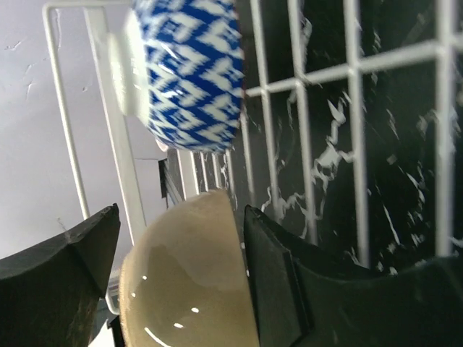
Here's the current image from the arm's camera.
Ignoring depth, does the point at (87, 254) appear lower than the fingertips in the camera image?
yep
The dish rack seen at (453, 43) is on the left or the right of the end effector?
right
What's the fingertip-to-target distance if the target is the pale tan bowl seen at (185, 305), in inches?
approx. 1.7 inches
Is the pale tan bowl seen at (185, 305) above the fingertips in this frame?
nope
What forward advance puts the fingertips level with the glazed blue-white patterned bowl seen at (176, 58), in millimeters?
approx. 60 millimeters
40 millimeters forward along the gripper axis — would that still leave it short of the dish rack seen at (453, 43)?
nope
